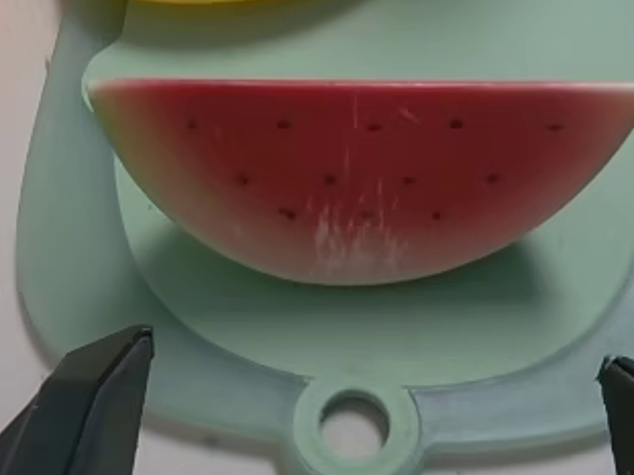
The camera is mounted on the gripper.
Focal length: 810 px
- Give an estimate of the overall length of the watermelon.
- 111 mm
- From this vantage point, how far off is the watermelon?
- 194 mm
